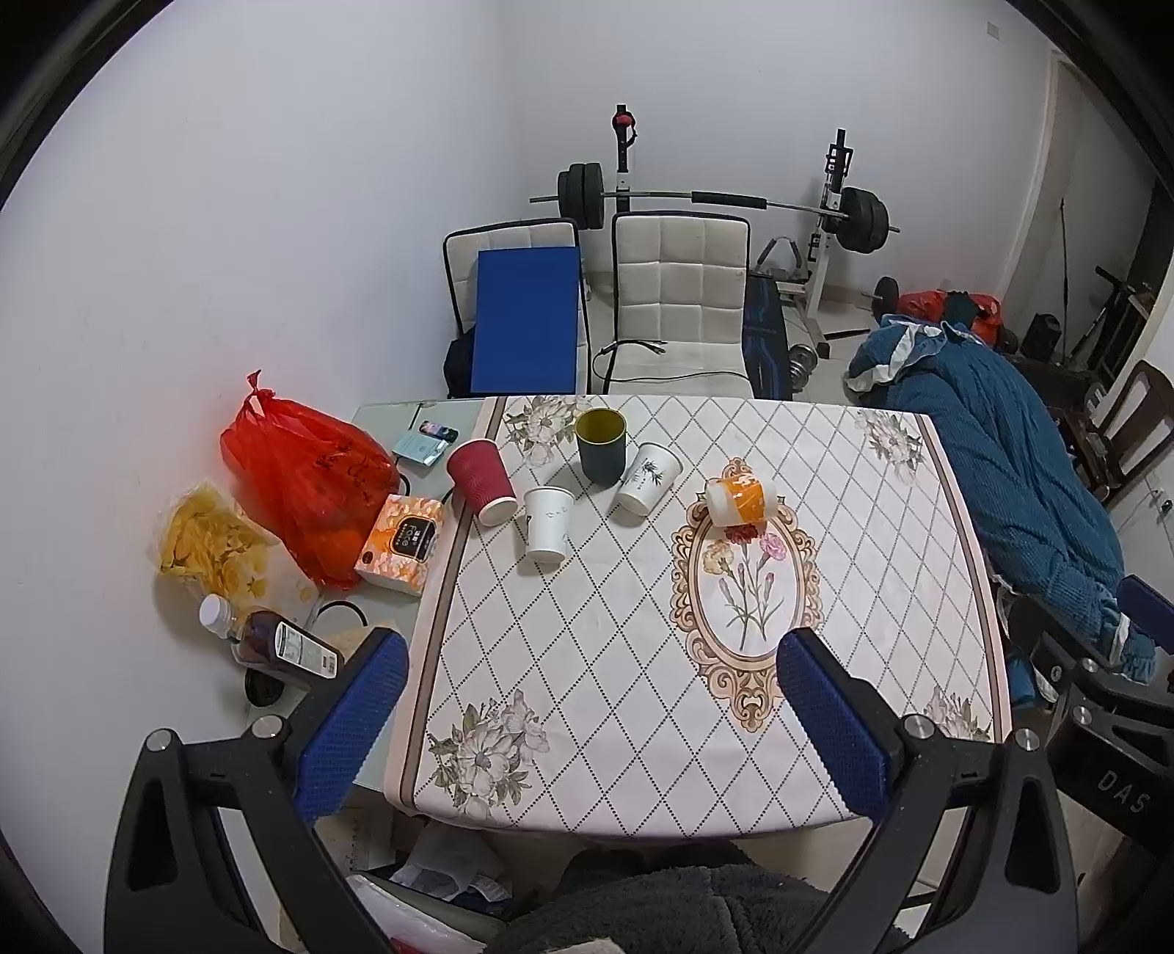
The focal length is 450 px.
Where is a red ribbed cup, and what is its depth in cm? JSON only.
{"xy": [475, 465], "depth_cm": 62.5}
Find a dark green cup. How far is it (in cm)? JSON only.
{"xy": [601, 428], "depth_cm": 64.4}
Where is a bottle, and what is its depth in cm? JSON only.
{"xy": [266, 643], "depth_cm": 39.5}
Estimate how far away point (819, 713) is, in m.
0.09
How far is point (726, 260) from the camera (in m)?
1.11
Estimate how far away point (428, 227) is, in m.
1.01
